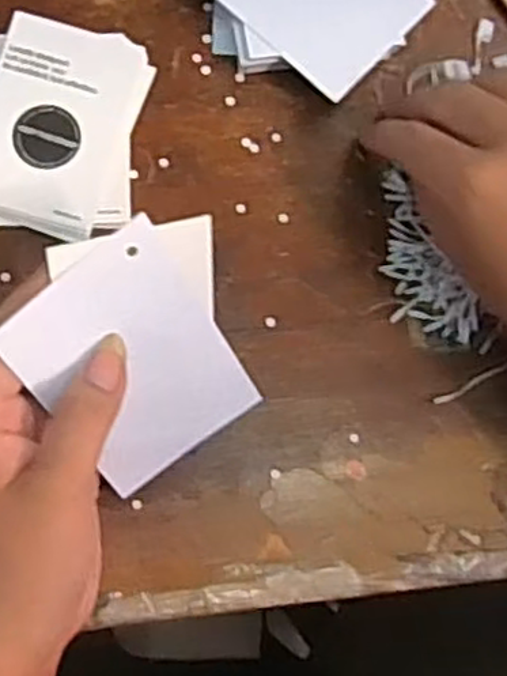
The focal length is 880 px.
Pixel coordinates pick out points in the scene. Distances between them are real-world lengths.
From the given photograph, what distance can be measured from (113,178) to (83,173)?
0.045 feet

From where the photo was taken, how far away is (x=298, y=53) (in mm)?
399

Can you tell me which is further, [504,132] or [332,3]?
[332,3]

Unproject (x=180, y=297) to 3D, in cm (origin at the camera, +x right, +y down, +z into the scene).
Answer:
(-2.8, -1.5, 32.5)

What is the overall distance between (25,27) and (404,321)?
21.3 cm

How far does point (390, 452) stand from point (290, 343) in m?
0.06

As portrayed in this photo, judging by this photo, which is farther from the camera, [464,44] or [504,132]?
[464,44]

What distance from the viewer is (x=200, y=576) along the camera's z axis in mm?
364

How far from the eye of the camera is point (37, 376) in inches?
12.19

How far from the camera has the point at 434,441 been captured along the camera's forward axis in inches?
15.42

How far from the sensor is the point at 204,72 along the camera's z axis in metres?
0.41

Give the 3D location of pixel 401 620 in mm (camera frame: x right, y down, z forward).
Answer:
(90, 178, 569)

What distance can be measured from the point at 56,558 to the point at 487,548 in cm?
19.0

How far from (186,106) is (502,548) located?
0.24 meters

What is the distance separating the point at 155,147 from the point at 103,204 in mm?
37

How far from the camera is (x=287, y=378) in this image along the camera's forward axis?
0.39m

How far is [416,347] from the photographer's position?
0.40m

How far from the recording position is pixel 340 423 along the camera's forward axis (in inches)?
15.24

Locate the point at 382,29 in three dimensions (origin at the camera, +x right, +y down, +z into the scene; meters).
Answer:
(0.056, -0.138, 0.408)

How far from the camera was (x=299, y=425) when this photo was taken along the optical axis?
384mm
